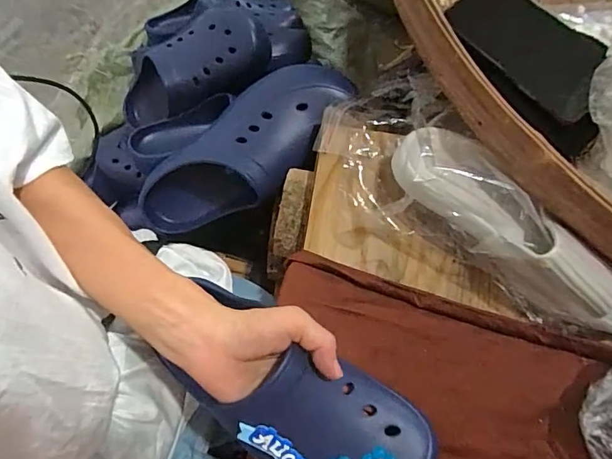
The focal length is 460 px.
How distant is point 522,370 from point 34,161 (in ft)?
1.47

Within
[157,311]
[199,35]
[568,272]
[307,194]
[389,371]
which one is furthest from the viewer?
[199,35]

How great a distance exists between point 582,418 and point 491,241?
0.16 m

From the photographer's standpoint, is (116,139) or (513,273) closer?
(513,273)

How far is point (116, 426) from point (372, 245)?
0.911 feet

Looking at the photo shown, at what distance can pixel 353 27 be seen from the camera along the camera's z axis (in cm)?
109.3

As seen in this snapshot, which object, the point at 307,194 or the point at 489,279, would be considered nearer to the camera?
the point at 489,279

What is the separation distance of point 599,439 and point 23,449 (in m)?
0.42

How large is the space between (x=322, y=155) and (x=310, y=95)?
10.5 centimetres

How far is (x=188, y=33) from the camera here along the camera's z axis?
0.65 meters

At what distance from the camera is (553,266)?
373 millimetres

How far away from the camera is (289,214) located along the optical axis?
503mm

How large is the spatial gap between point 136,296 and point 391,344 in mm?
228

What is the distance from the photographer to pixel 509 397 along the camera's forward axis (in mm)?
419

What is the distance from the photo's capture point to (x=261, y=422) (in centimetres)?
33.7

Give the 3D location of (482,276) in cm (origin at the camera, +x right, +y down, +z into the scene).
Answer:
(17.3, 4.6, 45.5)

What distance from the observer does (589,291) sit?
0.38 meters

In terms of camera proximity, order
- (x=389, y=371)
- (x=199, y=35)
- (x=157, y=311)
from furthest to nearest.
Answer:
(x=199, y=35) > (x=389, y=371) > (x=157, y=311)

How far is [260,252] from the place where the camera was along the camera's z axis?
0.72 m

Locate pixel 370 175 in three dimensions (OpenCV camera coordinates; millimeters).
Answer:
(67, -57, 484)

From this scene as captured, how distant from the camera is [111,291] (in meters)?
0.34

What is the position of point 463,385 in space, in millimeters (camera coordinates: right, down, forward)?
(143, 141, 418)

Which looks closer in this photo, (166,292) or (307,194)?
(166,292)
